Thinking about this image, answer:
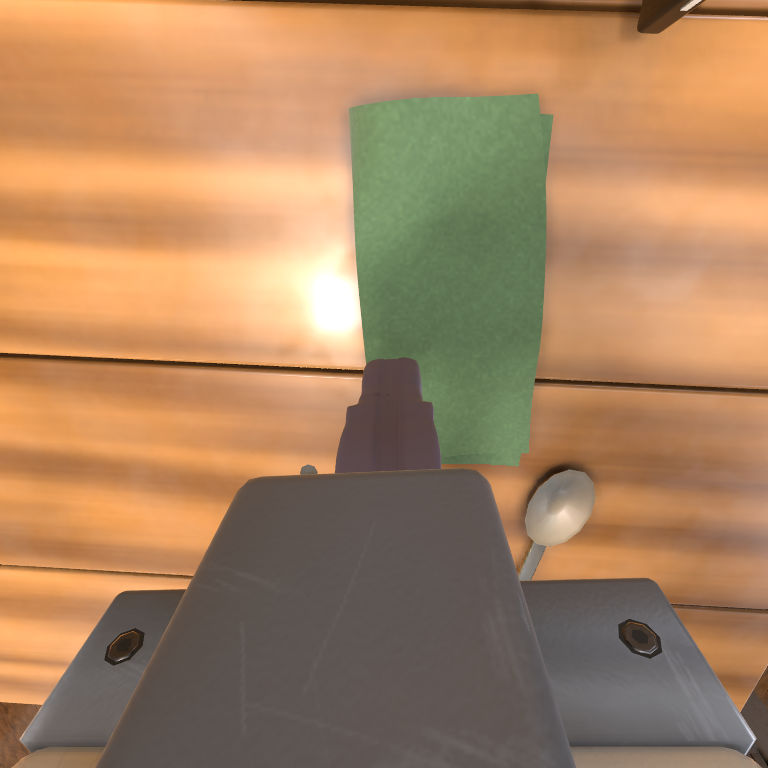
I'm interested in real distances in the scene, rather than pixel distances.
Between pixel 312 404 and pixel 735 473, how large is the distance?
9.20 inches

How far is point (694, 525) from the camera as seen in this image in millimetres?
238

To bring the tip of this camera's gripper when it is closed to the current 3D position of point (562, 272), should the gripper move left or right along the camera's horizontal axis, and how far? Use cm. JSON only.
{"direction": "right", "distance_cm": 7.8}

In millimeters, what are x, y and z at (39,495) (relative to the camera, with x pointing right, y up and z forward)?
(-209, -68, 248)

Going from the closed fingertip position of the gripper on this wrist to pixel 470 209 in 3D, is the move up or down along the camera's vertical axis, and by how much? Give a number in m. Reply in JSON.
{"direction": "up", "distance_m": 0.073}

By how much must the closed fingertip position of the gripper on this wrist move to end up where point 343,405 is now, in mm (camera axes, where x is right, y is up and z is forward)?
(-25, -14, 49)

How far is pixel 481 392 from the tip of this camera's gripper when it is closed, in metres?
0.062

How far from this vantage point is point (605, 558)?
0.250m

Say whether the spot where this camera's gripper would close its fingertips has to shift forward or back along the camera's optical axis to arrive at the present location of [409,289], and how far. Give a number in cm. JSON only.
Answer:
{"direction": "forward", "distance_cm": 2.2}

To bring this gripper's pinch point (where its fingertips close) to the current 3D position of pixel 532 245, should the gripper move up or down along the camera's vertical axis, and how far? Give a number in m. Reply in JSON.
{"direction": "up", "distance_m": 0.059}

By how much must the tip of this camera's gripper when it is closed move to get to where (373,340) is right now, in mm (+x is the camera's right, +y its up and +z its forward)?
(-9, 19, 34)

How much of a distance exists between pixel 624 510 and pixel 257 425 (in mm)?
214

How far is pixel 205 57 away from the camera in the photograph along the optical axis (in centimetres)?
16.2

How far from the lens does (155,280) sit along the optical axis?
0.196 meters

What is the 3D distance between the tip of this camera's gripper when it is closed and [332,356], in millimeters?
50

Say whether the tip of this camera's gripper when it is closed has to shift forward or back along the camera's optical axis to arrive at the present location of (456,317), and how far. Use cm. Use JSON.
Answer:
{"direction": "forward", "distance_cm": 2.7}

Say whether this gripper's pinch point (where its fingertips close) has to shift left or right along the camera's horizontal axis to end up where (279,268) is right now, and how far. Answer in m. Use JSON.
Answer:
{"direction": "left", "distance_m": 0.053}

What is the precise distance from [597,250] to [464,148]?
0.074 m

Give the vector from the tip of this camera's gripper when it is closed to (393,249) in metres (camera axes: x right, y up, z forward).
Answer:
(0.001, 0.057, 0.015)

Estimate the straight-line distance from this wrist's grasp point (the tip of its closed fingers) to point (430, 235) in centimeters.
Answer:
6.7
